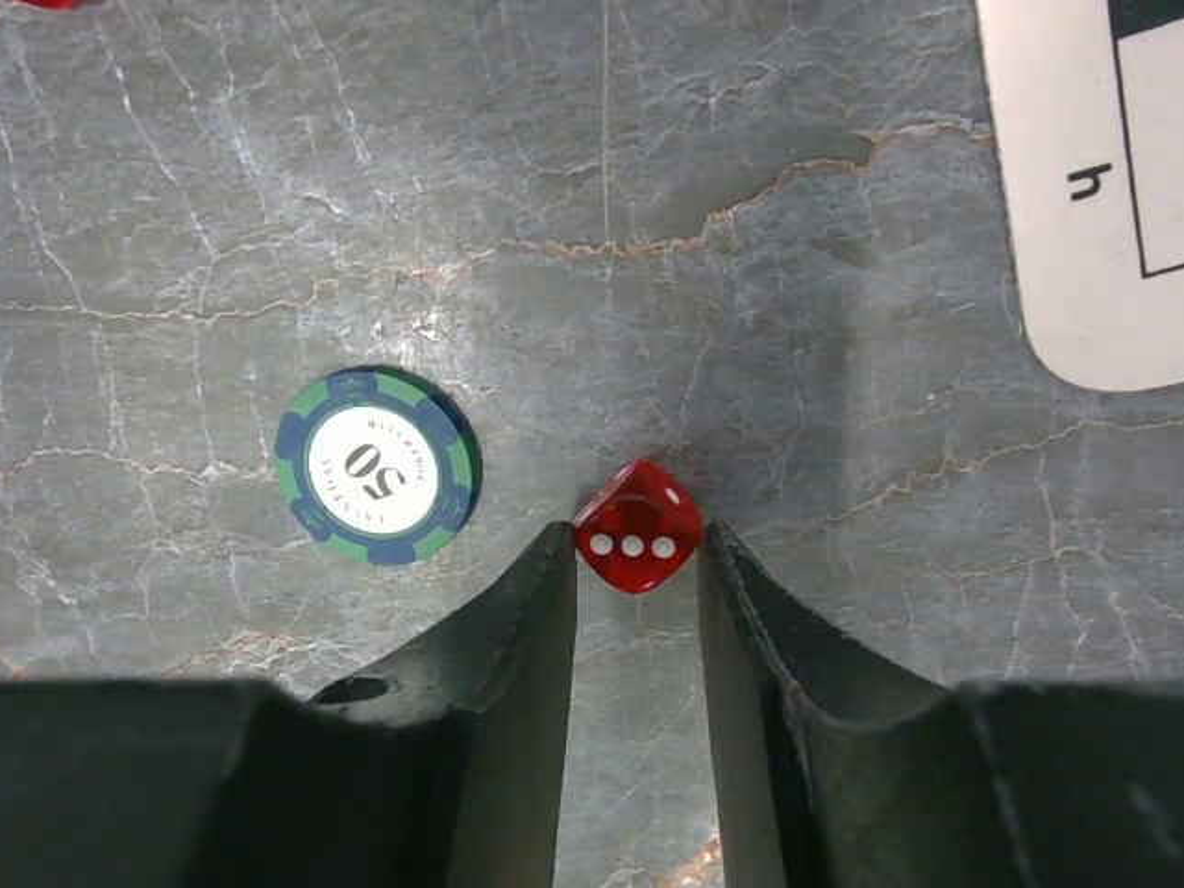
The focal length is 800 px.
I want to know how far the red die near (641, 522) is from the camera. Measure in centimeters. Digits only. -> 14.3
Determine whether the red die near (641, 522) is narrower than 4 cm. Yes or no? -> Yes
